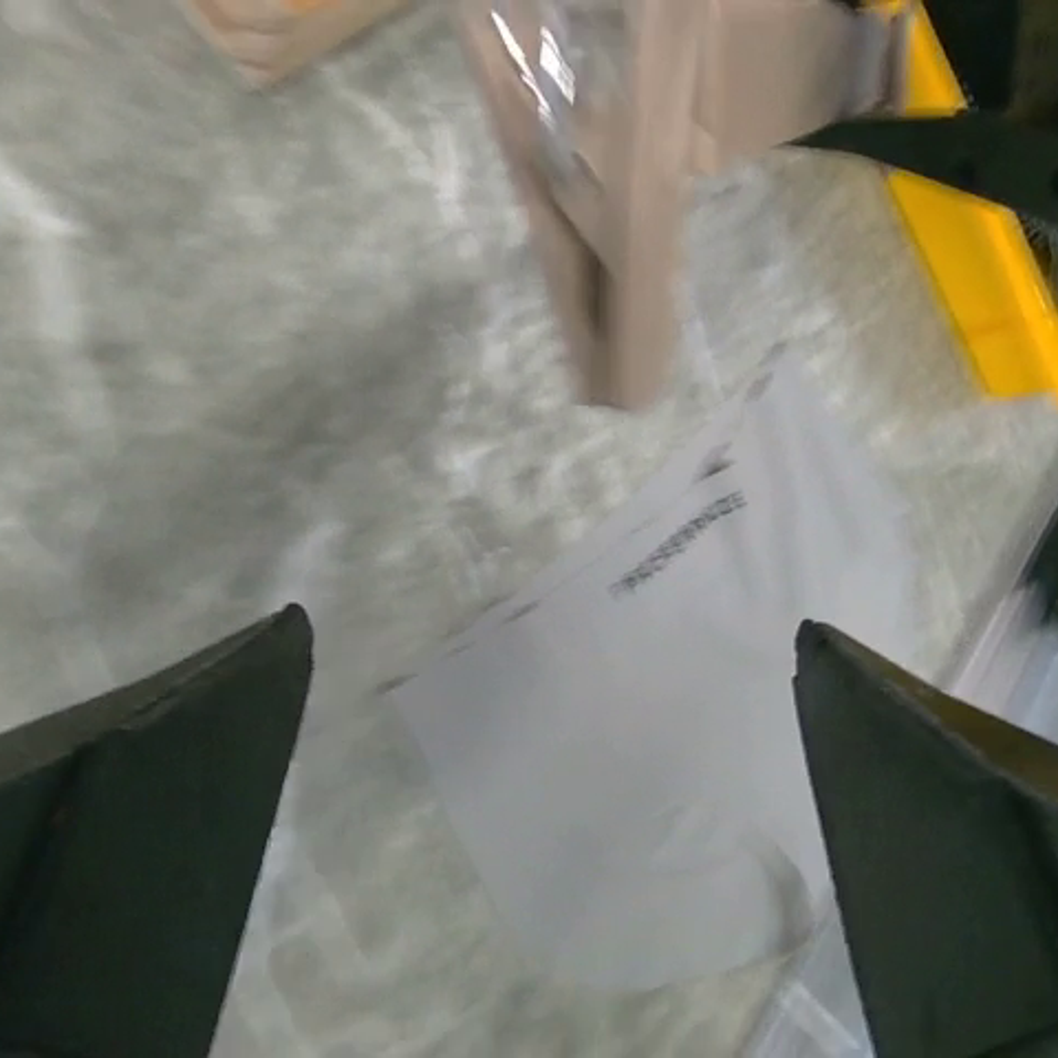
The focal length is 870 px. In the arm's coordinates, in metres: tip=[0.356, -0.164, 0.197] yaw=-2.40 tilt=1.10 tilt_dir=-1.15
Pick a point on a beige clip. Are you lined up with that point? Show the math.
Beige clip: pixel (728, 78)
Spot straight below the gripper: (290, 637)
Gap right in the picture ≈ 0.020 m
Gap up in the picture ≈ 0.099 m
Picture right, in the arm's axes = (cos(yaw), sin(yaw)) = (cos(-2.40), sin(-2.40)) = (-0.737, -0.675)
Picture up, in the arm's axes = (-sin(yaw), cos(yaw)) = (0.675, -0.737)
Move = gap right × picture right + gap up × picture up = 0.020 × (-0.737, -0.675) + 0.099 × (0.675, -0.737) = (0.052, -0.086) m
Goal = tip + move = (0.356, -0.164) + (0.052, -0.086) = (0.408, -0.250) m
Distance to move = √(0.052² + (-0.086)²) = 0.100 m
Lined up (within 0.02 m)? 0.100 ≥ 0.02, so no
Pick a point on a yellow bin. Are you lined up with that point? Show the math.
Yellow bin: pixel (1032, 342)
Spot straight below the gripper: (290, 637)
Gap right in the picture ≈ 0.390 m
Gap up in the picture ≈ 0.172 m
Picture right, in the arm's axes = (cos(yaw), sin(yaw)) = (cos(-2.40), sin(-2.40)) = (-0.737, -0.675)
Picture up, in the arm's axes = (-sin(yaw), cos(yaw)) = (0.675, -0.737)
Move = gap right × picture right + gap up × picture up = 0.390 × (-0.737, -0.675) + 0.172 × (0.675, -0.737) = (-0.171, -0.390) m
Goal = tip + move = (0.356, -0.164) + (-0.171, -0.390) = (0.185, -0.554) m
Distance to move = √((-0.171)² + (-0.390)²) = 0.426 m
Lined up (within 0.02 m)? 0.426 ≥ 0.02, so no
